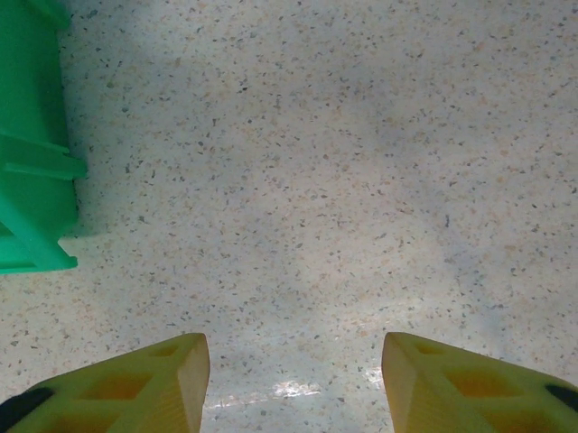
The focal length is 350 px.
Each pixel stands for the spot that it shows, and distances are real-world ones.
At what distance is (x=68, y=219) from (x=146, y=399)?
0.176m

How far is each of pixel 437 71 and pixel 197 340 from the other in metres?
0.218

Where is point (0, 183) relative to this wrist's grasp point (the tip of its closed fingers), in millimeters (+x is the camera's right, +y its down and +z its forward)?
(-117, -49, 47)

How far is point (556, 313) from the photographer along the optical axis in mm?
228

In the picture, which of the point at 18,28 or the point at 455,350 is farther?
the point at 18,28

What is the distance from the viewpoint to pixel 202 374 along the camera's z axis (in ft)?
0.287

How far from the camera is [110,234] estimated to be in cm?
21.8

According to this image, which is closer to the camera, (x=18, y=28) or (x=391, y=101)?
(x=18, y=28)

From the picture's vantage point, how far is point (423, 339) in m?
0.085

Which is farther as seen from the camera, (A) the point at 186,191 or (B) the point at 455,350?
(A) the point at 186,191

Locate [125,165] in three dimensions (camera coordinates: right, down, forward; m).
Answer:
(-0.101, -0.034, 0.217)

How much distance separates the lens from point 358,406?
0.739 feet

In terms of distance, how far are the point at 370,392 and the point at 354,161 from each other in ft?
0.487

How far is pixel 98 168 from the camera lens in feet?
0.710

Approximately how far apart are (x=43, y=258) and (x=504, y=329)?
27.4cm

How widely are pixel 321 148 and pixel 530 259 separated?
15.4 centimetres

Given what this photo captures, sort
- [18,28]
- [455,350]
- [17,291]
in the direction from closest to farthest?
[455,350]
[18,28]
[17,291]

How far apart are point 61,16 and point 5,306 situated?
178mm

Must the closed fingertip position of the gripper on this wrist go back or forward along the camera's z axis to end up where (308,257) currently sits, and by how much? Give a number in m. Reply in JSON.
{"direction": "forward", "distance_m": 0.129}

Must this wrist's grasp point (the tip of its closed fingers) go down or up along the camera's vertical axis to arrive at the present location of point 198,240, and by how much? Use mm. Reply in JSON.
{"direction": "up", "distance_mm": 22}

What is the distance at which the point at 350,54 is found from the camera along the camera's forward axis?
220mm

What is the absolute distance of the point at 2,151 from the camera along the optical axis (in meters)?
0.141

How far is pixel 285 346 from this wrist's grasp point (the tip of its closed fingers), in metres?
0.138

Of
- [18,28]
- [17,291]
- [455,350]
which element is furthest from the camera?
[17,291]

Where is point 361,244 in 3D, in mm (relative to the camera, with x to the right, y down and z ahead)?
(45, 16, 223)

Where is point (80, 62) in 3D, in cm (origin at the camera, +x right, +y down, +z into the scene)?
(-12.8, -9.7, 21.4)

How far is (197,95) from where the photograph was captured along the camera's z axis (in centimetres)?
21.7
